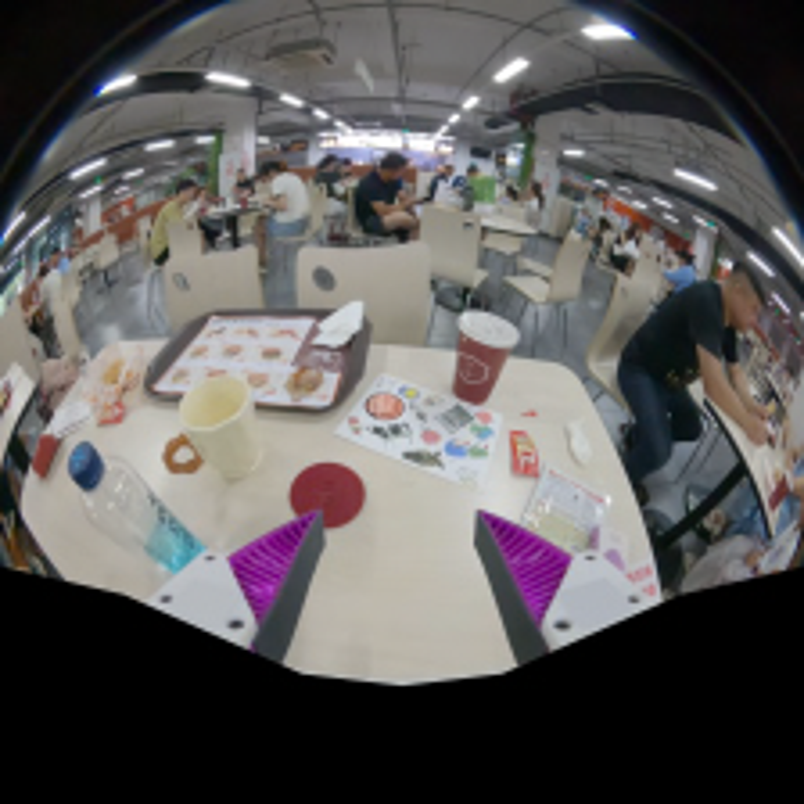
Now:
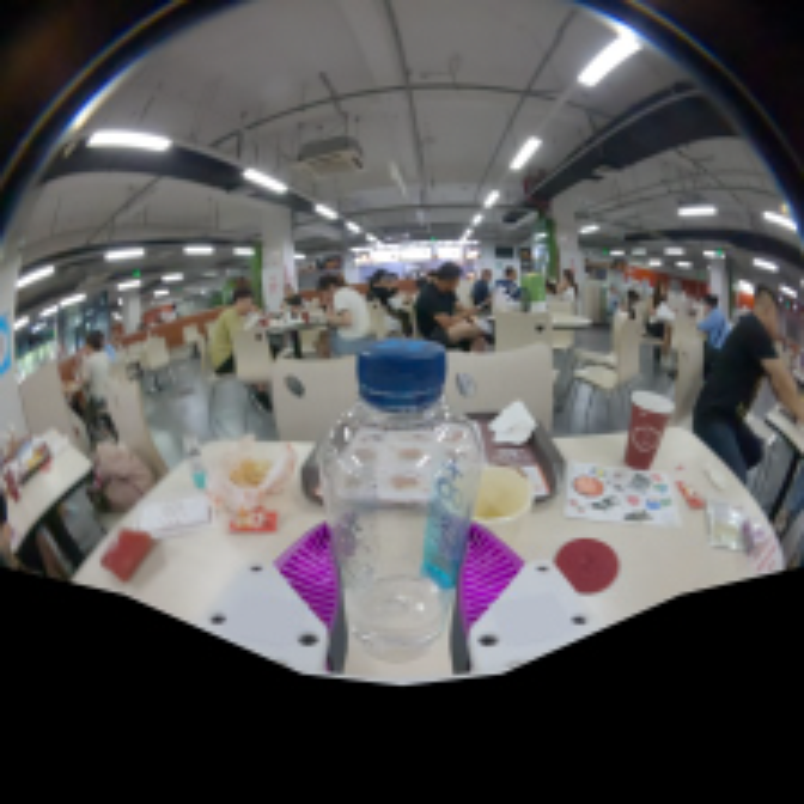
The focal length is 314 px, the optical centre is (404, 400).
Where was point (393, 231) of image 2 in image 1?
[364, 119]
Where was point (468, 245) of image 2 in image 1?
[442, 141]
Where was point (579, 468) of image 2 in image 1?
[388, 384]
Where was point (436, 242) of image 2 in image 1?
[408, 133]
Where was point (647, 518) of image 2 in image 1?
[436, 464]
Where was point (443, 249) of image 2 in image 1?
[415, 140]
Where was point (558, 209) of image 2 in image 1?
[542, 127]
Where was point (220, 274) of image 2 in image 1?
[181, 162]
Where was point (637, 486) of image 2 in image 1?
[448, 421]
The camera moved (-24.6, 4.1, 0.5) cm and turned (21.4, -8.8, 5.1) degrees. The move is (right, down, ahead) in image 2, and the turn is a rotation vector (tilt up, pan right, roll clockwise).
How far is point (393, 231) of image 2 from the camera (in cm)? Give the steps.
In image 1: (364, 119)
Lens distortion: too large to triangulate
Depth ≈ 716.8 cm
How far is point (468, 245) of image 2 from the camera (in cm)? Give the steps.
In image 1: (442, 141)
Lens distortion: too large to triangulate
Depth ≈ 684.6 cm
